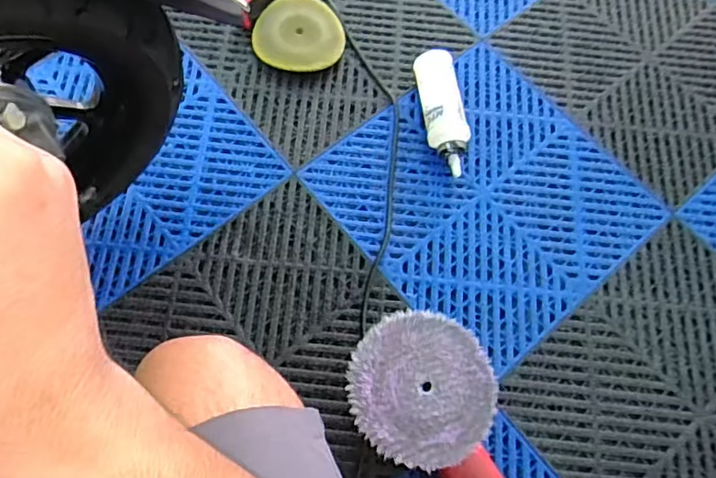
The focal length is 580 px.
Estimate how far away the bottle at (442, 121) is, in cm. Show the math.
Opposite edges: (432, 49), (458, 177)
Real size ≈ 19.5 cm
Size in pixels = √((458 − 432)² + (177 − 49)²) = 131 px
Depth = focal length × real size ÷ size in pixels = 580 × 19.5 ÷ 131 = 86.3 cm
